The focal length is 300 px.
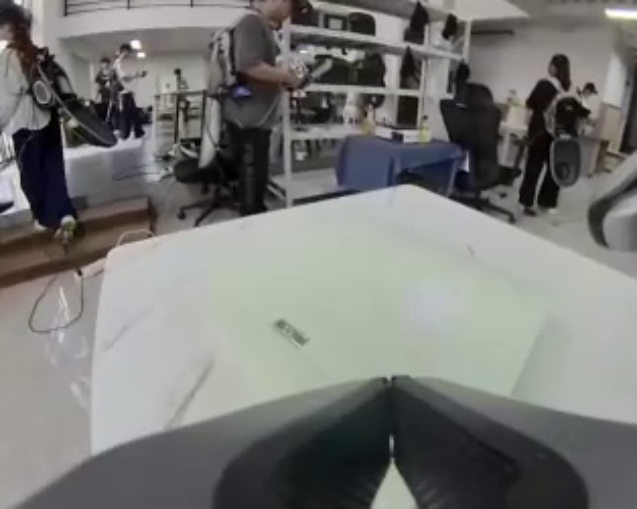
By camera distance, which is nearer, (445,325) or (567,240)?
(445,325)

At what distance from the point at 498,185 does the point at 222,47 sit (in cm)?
208.6

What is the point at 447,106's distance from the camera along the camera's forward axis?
1963 mm

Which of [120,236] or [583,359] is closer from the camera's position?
[583,359]

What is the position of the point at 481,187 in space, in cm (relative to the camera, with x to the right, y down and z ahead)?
(121.3, -50.0, 203.4)

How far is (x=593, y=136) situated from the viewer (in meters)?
3.526

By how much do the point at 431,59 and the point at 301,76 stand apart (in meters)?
2.417

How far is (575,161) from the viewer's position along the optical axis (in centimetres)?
216.7

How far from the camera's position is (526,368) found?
0.259m

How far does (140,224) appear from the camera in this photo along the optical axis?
2.193 metres

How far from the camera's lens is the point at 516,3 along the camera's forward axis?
3022mm

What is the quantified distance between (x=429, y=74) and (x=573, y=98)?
1745 millimetres

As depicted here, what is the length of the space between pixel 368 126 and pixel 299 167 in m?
0.931

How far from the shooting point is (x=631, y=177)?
10.8 cm

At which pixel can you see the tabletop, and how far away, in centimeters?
(627,325), 27.2 centimeters

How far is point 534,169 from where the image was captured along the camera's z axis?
241.5 centimetres

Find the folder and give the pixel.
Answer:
(351, 309)

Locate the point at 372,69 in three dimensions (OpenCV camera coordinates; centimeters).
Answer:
(42.8, -162.6, 238.0)

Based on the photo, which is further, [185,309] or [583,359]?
[185,309]
